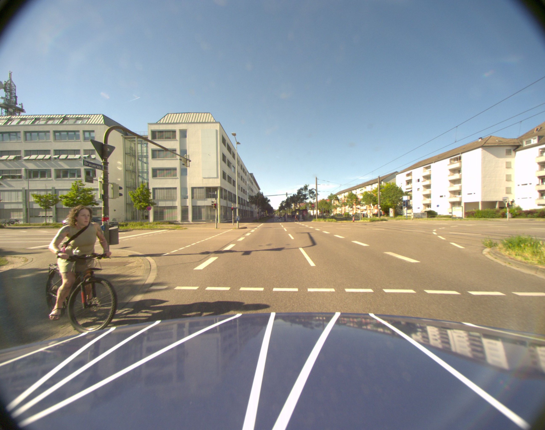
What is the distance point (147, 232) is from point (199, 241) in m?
10.6

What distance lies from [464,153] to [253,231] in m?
53.8

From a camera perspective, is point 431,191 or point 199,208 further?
point 431,191

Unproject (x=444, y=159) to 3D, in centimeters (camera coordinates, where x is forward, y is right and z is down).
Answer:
(4846, 4322, -1463)

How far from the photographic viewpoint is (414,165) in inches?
2491

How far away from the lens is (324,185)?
35796 mm

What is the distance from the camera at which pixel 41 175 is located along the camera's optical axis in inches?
1407

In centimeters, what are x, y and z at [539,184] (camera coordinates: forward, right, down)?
(3639, 5047, -613)

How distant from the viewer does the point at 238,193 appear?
2096 inches

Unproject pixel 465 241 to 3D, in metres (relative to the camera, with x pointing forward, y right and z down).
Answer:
(9.93, 9.97, 1.24)

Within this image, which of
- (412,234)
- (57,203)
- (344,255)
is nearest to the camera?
(344,255)

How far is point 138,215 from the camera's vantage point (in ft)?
131

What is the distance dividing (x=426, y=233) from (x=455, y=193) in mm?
47285

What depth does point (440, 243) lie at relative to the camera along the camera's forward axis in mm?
9260

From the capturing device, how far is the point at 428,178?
55.1m

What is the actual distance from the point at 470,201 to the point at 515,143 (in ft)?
46.4

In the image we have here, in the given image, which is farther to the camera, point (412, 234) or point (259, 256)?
point (412, 234)

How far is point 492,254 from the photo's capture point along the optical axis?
6234 mm

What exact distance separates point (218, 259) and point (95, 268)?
4518 mm

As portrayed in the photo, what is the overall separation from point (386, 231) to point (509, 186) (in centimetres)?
4729

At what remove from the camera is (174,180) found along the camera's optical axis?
35.4 m

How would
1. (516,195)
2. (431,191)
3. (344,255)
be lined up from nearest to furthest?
(344,255)
(516,195)
(431,191)

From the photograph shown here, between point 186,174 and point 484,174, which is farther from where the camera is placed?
point 484,174
